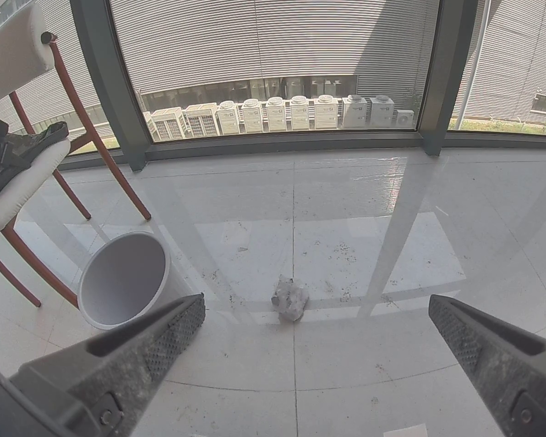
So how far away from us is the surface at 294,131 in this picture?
roughly 0.963 meters

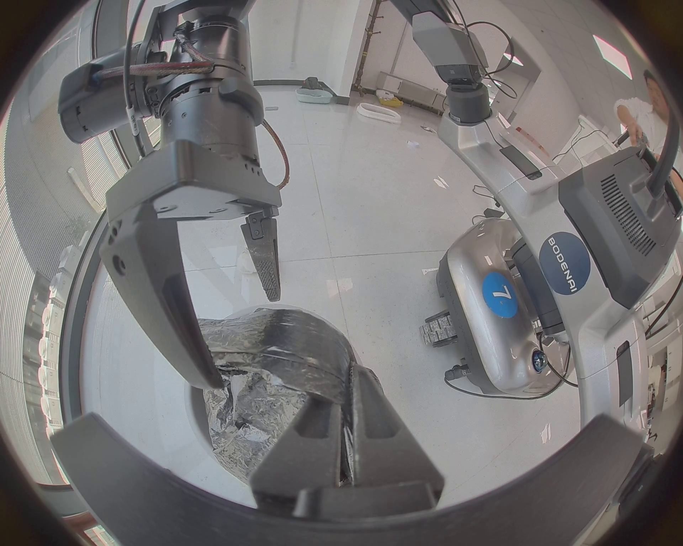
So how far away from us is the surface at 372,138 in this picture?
roughly 1.048 meters

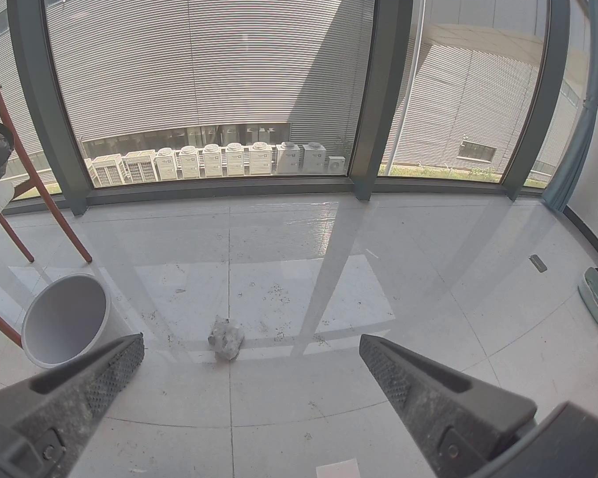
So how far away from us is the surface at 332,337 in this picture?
roughly 0.579 meters

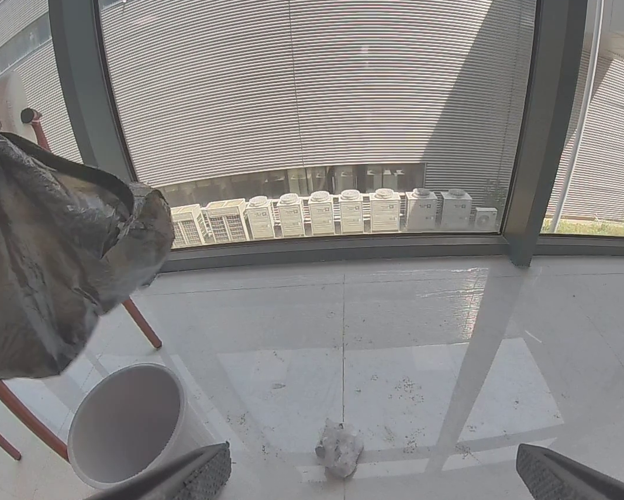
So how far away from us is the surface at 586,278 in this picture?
roughly 0.739 meters

